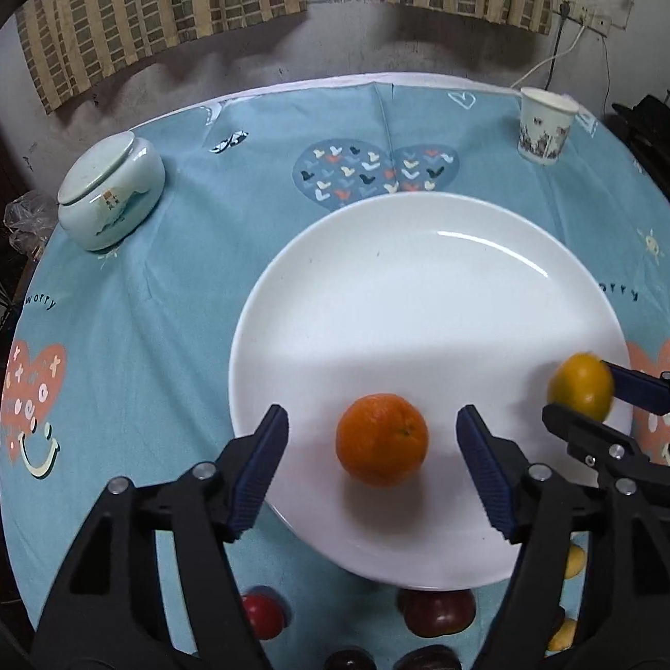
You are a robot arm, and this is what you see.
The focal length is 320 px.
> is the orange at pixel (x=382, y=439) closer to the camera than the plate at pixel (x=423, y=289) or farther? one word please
closer
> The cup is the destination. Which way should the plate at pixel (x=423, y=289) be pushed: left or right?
right
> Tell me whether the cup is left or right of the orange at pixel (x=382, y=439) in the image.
right
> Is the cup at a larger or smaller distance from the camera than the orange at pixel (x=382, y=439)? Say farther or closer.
farther
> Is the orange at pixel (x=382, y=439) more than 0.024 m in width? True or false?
true
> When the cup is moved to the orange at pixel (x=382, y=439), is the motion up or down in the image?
down
